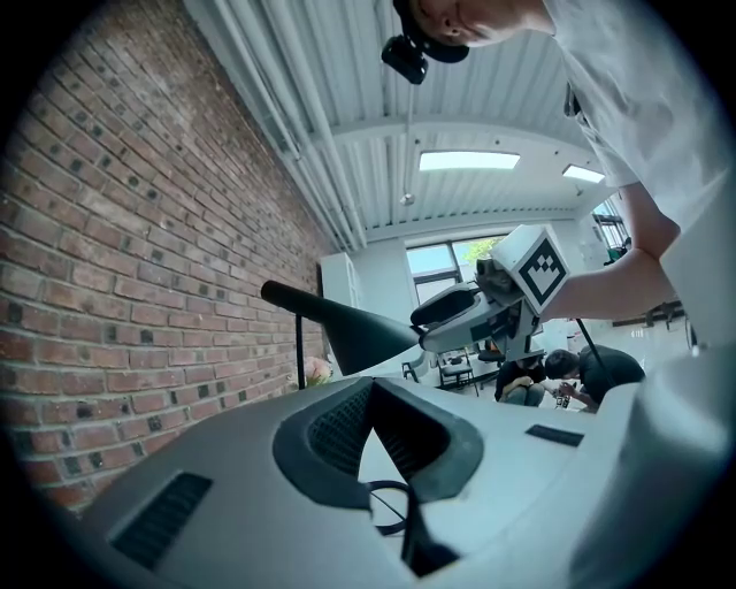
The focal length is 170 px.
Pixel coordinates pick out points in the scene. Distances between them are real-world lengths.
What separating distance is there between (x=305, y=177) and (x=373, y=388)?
1836 mm

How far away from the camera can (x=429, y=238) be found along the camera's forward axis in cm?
316.0

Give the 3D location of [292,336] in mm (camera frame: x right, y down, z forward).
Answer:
(-513, 306, 1066)

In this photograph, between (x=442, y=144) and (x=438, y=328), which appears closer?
(x=438, y=328)

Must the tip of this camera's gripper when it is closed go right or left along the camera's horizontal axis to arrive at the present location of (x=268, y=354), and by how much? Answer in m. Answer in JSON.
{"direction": "left", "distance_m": 0.533}

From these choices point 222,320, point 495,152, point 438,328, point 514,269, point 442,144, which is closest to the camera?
point 514,269

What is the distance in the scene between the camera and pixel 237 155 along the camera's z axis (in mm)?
663

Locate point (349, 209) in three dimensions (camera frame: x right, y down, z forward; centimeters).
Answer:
(-26.6, -97.5, 200.0)

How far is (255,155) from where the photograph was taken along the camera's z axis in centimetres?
83.2

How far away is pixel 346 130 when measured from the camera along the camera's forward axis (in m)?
1.219

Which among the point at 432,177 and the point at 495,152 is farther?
the point at 432,177

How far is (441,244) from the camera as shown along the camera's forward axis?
3.308 m

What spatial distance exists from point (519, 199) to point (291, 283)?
4.080 m

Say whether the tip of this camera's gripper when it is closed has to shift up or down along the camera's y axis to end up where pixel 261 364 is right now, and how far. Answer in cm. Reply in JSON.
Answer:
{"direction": "down", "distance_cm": 30.4}

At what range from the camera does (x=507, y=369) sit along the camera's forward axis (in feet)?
3.795

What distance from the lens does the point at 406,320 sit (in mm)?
2736

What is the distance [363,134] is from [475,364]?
325.3cm

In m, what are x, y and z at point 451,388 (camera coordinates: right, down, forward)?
(1.193, 1.461, 2.251)

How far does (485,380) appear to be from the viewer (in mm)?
2214

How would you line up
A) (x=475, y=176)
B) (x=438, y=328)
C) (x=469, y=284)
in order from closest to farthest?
(x=438, y=328) → (x=469, y=284) → (x=475, y=176)

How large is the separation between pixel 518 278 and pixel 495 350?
275.6 cm

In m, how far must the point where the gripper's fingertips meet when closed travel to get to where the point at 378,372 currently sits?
1.488

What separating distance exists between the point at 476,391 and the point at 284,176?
10.672 ft

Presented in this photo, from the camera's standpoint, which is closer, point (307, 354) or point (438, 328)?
point (438, 328)

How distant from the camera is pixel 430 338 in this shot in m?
0.184

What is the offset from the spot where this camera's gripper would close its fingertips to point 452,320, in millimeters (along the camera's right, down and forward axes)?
(84, -19, 74)

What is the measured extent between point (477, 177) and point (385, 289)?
2.278m
